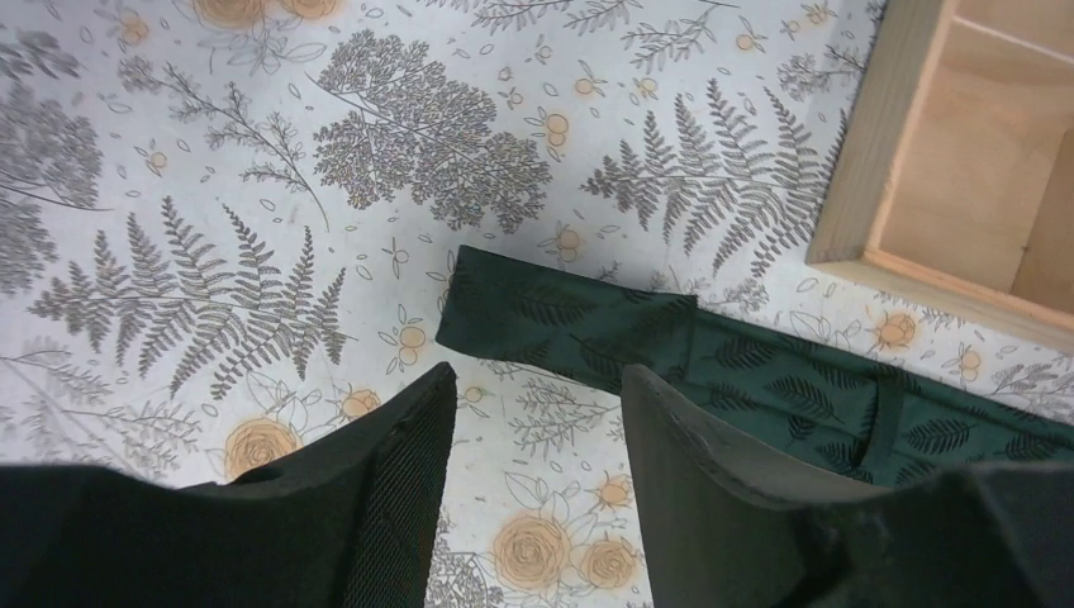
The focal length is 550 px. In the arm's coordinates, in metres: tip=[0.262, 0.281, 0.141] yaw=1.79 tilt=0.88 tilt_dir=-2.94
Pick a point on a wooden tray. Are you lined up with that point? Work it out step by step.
Wooden tray: pixel (945, 228)
Where the gripper would land if lowered vertically: (537, 348)
Offset right in the picture ≈ 0.217 m
Offset up in the picture ≈ 0.060 m
Picture right, in the arm's axes = (cos(yaw), sin(yaw)) = (cos(1.79), sin(1.79)) = (-0.217, 0.976)
Picture up, in the arm's axes = (-sin(yaw), cos(yaw)) = (-0.976, -0.217)
Move = offset right · picture right + offset up · picture up = 0.217 · (-0.217, 0.976) + 0.060 · (-0.976, -0.217) = (-0.106, 0.199) m
Goal = tip + move = (0.262, 0.281) + (-0.106, 0.199) = (0.156, 0.480) m
Length of the move = √((-0.106)² + 0.199²) = 0.225 m
Lined up (within 0.02 m)? 0.225 ≥ 0.02, so no
